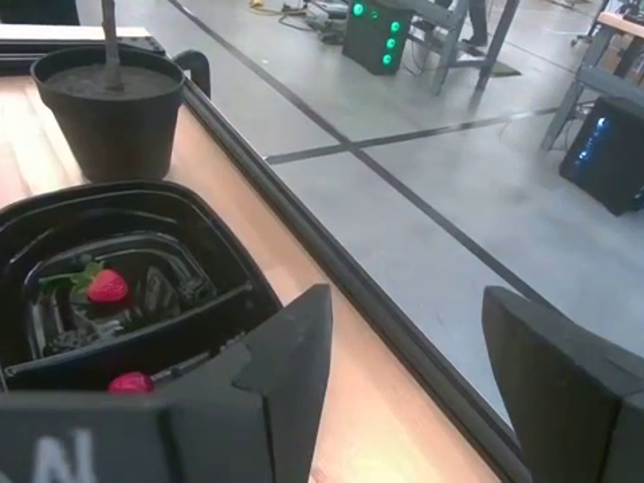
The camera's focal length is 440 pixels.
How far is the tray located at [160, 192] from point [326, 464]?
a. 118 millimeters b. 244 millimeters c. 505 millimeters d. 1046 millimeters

b

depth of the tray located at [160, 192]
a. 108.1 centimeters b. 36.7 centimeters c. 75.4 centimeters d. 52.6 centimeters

b

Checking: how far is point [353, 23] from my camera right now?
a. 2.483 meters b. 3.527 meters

b

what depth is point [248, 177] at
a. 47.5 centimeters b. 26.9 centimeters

a

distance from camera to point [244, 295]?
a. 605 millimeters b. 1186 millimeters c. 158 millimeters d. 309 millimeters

d

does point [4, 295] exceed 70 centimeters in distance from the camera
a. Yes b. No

b

